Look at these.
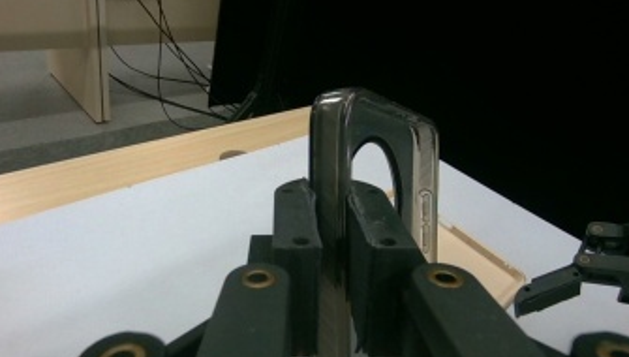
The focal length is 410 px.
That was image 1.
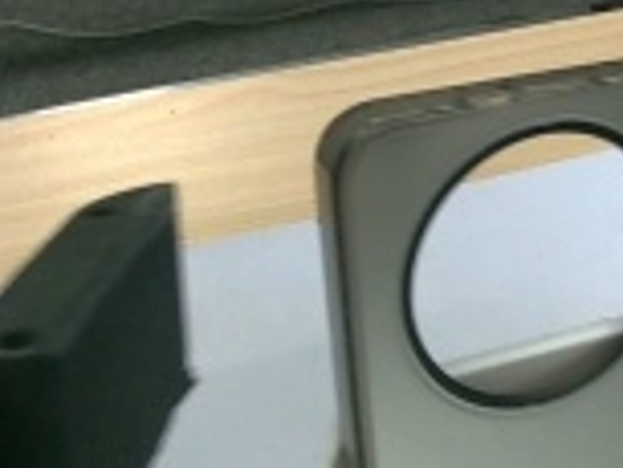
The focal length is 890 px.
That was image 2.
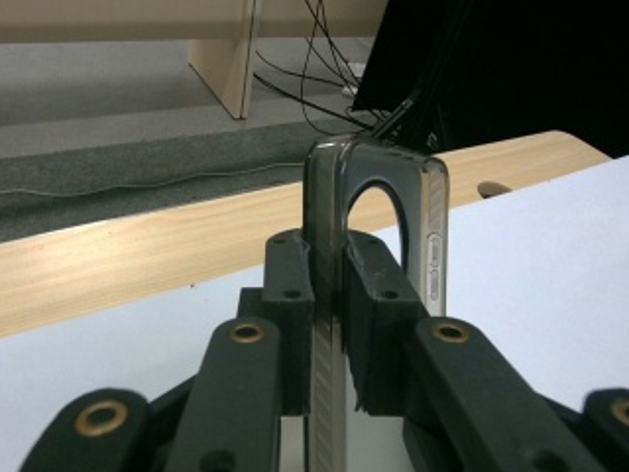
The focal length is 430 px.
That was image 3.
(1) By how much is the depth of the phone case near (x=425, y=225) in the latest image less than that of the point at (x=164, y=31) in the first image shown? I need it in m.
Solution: 1.420m
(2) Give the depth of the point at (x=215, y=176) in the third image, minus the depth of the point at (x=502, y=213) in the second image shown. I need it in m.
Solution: 1.120m
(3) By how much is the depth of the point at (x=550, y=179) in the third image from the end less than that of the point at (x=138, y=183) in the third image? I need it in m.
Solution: 0.357m
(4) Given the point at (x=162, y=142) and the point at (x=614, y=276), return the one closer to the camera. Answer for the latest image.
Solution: The point at (x=614, y=276)
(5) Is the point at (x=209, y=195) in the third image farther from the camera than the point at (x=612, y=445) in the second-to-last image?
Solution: Yes
